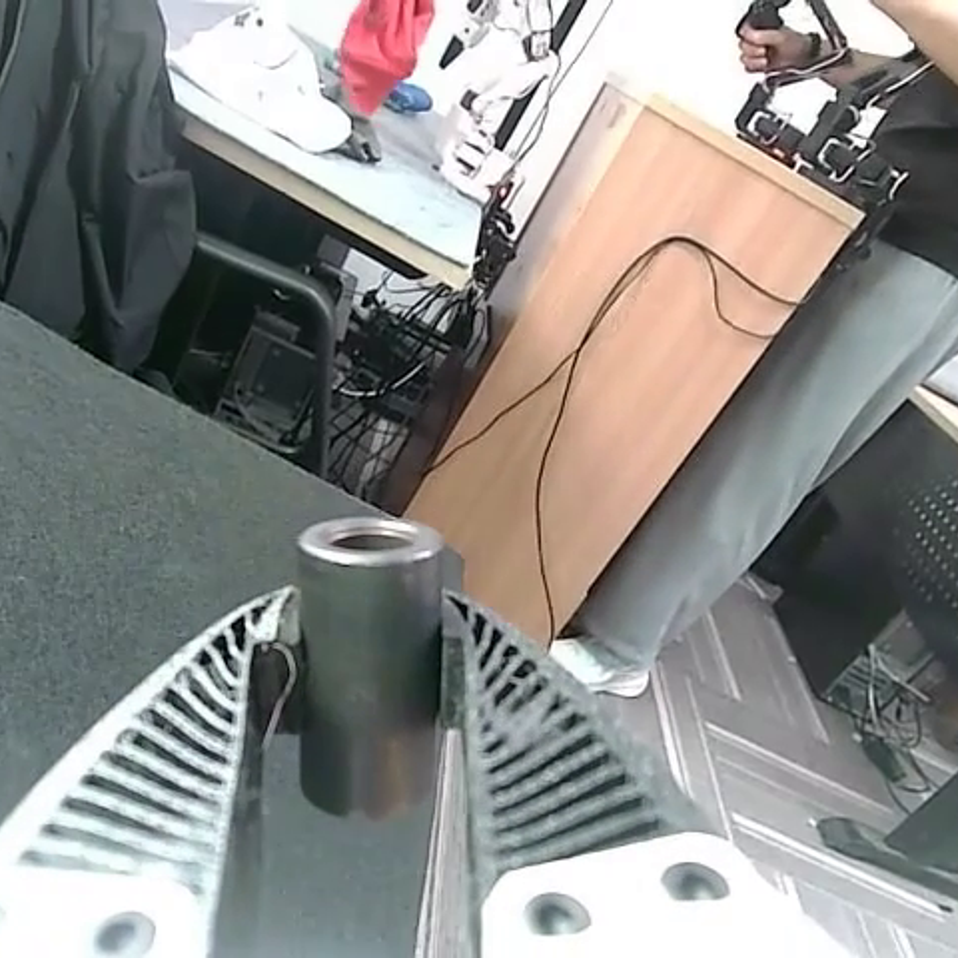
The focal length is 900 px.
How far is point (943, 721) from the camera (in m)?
2.217
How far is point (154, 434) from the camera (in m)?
0.384
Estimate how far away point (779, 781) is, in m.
1.806
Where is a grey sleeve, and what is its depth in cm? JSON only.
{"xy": [370, 689], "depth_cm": 12.4}
